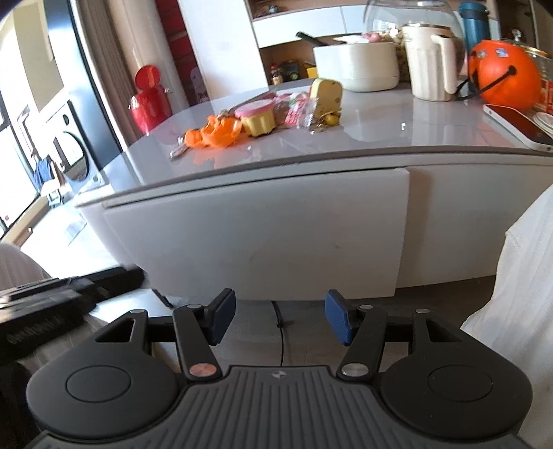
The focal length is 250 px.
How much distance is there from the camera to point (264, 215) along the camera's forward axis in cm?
31.7

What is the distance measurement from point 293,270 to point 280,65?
1807mm

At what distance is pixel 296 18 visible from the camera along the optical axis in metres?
1.266

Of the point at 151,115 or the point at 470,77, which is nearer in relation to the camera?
the point at 470,77

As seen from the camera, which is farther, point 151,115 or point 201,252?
point 151,115

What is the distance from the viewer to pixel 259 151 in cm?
29.7

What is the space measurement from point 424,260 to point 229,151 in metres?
0.311

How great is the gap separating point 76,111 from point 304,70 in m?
1.880

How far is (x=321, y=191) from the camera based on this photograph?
280 mm

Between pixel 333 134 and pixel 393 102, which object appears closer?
pixel 333 134

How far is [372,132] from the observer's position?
27.5 cm

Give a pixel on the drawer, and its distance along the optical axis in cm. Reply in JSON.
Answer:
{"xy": [259, 235], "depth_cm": 34.1}

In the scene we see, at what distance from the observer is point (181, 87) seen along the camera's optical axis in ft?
5.862

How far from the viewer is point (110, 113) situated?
1.457m

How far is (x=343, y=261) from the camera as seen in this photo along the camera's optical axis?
350 millimetres

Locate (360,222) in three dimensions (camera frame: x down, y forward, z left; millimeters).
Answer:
(-13, 299, -96)

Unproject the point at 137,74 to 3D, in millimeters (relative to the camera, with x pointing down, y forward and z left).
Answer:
(-1159, 1438, 1035)

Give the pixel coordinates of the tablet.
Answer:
[518, 127]

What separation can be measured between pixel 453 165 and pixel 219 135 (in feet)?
0.968
